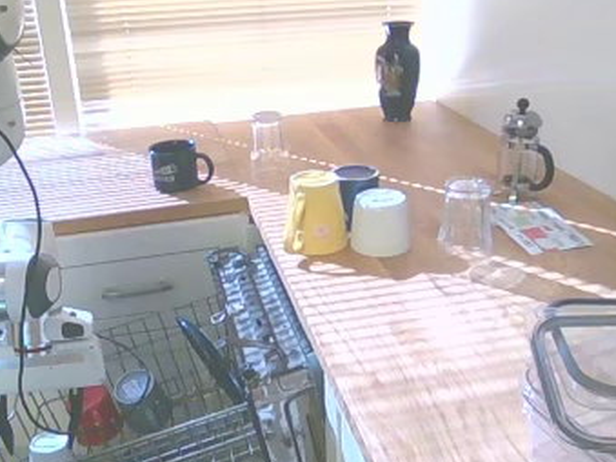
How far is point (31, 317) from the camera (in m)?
0.93
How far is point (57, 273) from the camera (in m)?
0.97
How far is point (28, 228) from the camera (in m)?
0.98
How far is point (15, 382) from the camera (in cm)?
103.0
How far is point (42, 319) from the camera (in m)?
1.00
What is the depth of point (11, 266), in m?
0.90
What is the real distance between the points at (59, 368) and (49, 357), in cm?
2.1
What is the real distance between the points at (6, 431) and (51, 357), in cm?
13.1
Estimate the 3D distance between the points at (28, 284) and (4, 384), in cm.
21.6
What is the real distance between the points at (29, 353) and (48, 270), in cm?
16.3
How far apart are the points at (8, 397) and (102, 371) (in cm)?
14.1
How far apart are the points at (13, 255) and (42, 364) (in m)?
0.20
